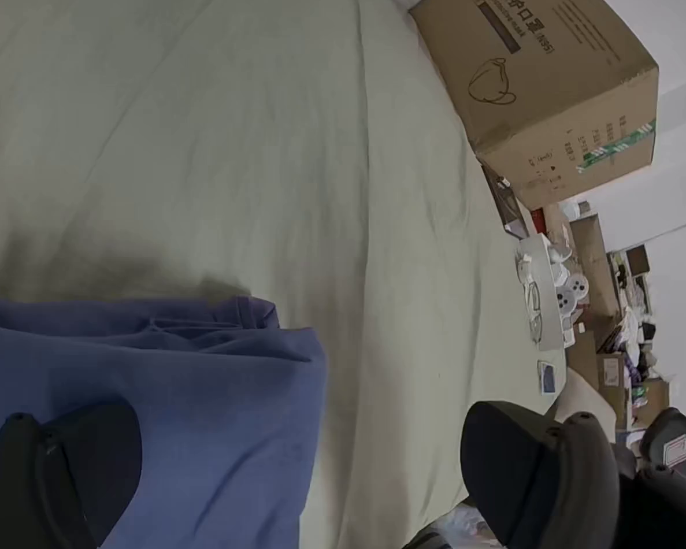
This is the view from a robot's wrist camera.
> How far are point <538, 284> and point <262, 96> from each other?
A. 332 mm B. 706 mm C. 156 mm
B.
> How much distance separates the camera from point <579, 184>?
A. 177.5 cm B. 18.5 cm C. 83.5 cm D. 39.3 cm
C.
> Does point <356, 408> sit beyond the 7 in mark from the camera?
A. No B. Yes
B.
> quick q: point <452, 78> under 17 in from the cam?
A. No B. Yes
A.
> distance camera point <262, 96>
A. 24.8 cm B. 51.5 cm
A.
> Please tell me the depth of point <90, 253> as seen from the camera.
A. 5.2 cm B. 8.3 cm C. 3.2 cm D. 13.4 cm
D.
